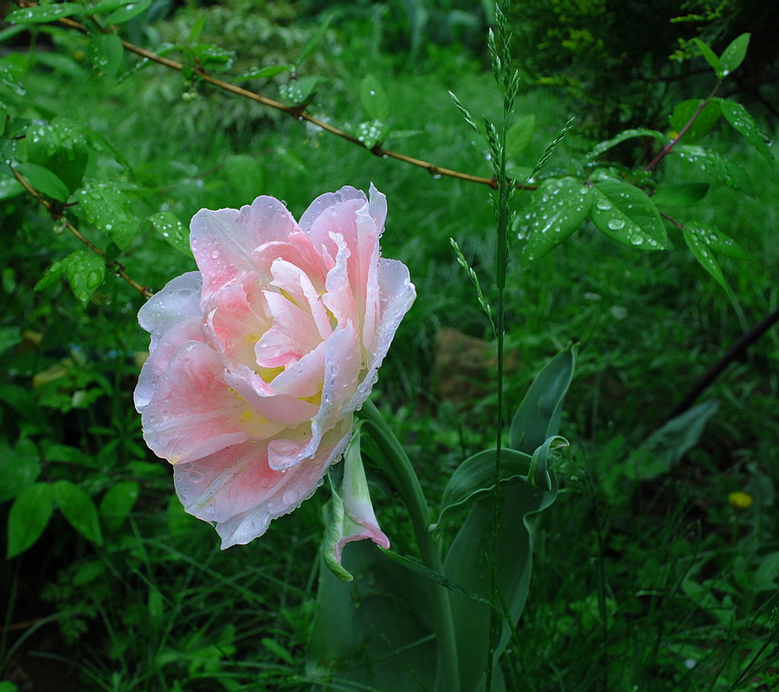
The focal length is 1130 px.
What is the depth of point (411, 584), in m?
0.427
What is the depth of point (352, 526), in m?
0.319
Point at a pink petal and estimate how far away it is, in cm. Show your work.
Location: (197, 408)
Edge pixels: (157, 385), (267, 437)
Size in the image = √((267 − 157)² + (437 − 385)²) = 122 px
Real size ≈ 3.5 cm
Depth = focal length × real size ÷ size in the image = 1130 × 3.5 ÷ 122 = 32.4 cm
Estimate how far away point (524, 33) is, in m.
0.570
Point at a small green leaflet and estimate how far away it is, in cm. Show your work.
Location: (627, 215)
Edge pixels: (594, 187), (665, 247)
Size in the image = √((665 − 594)² + (247 − 187)²) = 93 px
Real size ≈ 3.3 cm
Depth = focal length × real size ÷ size in the image = 1130 × 3.3 ÷ 93 = 40.1 cm
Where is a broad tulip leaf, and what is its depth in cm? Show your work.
Location: (543, 403)
Edge pixels: (520, 451), (572, 345)
Size in the image = √((572 − 520)² + (451 − 345)²) = 118 px
Real size ≈ 4.3 cm
Depth = focal length × real size ÷ size in the image = 1130 × 4.3 ÷ 118 = 41.2 cm
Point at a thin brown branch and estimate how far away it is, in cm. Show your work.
Location: (301, 116)
Edge pixels: (58, 21), (534, 186)
Size in the image = √((534 − 58)² + (186 − 21)²) = 504 px
Real size ≈ 20.4 cm
Depth = focal length × real size ÷ size in the image = 1130 × 20.4 ÷ 504 = 45.7 cm
